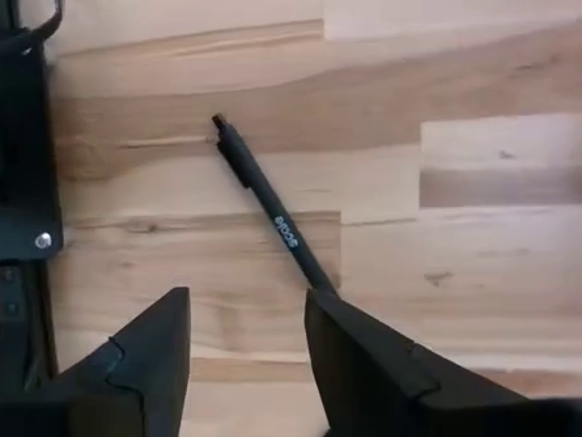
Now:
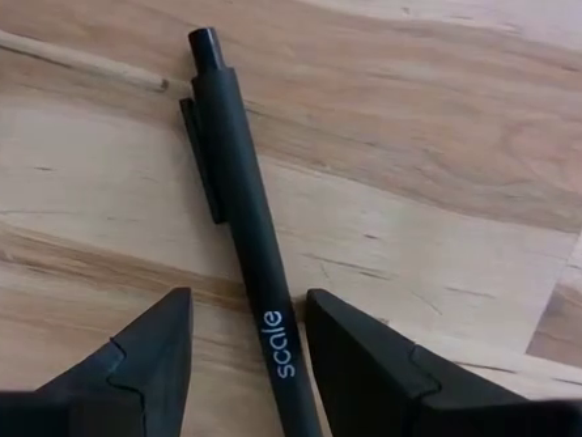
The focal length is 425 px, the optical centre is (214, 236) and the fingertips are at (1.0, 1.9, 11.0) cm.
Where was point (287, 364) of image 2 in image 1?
[292, 239]
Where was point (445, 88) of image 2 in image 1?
[330, 99]
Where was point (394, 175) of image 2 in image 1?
[318, 143]
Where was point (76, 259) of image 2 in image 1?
[195, 222]
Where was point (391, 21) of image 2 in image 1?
[297, 81]
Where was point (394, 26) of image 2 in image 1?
[299, 83]
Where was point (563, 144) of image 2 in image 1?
[394, 103]
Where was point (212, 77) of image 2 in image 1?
[224, 131]
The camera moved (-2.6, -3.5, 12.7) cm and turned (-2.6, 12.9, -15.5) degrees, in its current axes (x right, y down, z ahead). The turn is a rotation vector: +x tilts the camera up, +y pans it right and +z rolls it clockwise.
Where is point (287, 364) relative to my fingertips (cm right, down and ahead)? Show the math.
Same point in image 1: (292, 239)
Lens distortion: small
Without the rotation = (292, 239) rotated by (2.6, -12.9, 15.5) degrees = (196, 228)
Disparity in y = 228 - 364 = -136 px
Pixels from centre = 228 - 236 = -8 px
Depth = (focal length * move down - pixels from centre * move ahead) / disparity = (425 * (-3.5) - (-8) * 12.7) / (-136) = (-1487.5 - (-101.6)) / (-136) = -1385.9 / (-136) = 10.2 cm
Right of the camera = (x - centre x) * depth / focal length = (287 - 214) * 10.2 / 425 = 1.8 cm
Down from the camera = (y - centre y) * depth / focal length = (364 - 236) * 10.2 / 425 = 3.1 cm
From the fingertips = (right, down, depth) - fingertips = (1.8, 3.1, 10.2) - (1.0, 1.9, 11.0) = (0.8, 1.2, -0.8) cm
Between the fingers? yes
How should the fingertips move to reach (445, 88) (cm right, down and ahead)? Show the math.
Same point in image 1: (330, 99)
Lens distortion: small
Without the rotation = (330, 99) rotated by (2.6, -12.9, 15.5) degrees = (267, 107)
Disparity in x = 267 - 445 = -178 px
Pixels from centre = 267 - 214 = 53 px
Depth = (focal length * move right - pixels from centre * move ahead) / disparity = (425 * (-2.6) - 53 * 12.7) / (-178) = (-1105 - 673.1) / (-178) = -1778.1 / (-178) = 10.0 cm
Right of the camera = (x - centre x) * depth / focal length = (445 - 214) * 10.0 / 425 = 5.4 cm
Down from the camera = (y - centre y) * depth / focal length = (88 - 236) * 10.0 / 425 = -3.5 cm
From the fingertips = (right, down, depth) - fingertips = (5.4, -3.5, 10.0) - (1.0, 1.9, 11.0) = (4.4, -5.4, -1.0) cm
Between the fingers? no
